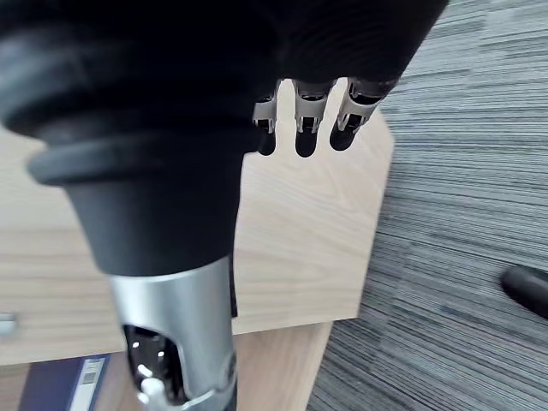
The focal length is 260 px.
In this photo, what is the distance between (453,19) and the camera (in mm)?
667

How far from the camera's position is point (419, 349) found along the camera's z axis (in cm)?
53.7

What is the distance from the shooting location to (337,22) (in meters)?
0.06

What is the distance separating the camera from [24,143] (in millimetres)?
169

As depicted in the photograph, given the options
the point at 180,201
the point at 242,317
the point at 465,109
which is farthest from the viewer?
the point at 465,109

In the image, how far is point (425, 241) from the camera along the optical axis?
583 millimetres

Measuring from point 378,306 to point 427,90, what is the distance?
56.5 centimetres

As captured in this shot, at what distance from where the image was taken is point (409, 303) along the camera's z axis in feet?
1.87

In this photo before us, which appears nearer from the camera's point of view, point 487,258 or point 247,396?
point 487,258

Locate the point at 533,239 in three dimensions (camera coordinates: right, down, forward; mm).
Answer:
(501, 45, 471)

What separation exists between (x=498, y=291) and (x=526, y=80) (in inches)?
17.91

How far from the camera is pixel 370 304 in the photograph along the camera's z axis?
619mm

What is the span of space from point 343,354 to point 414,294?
224 mm

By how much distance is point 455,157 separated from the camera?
59.0 centimetres

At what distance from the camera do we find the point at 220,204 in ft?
0.21

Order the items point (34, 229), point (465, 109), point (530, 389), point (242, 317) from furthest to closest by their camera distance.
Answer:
point (465, 109)
point (530, 389)
point (242, 317)
point (34, 229)

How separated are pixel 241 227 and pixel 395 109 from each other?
0.63 meters

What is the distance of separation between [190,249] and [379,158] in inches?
24.32

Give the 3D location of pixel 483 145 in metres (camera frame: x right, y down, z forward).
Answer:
(0.478, -0.154, 0.560)

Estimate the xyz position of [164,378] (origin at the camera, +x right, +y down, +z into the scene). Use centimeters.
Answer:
(-2.7, 4.4, 6.9)

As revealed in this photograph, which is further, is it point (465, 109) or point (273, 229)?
point (465, 109)

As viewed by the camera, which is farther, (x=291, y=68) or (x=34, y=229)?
(x=34, y=229)

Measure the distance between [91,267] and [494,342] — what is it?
2.143 ft
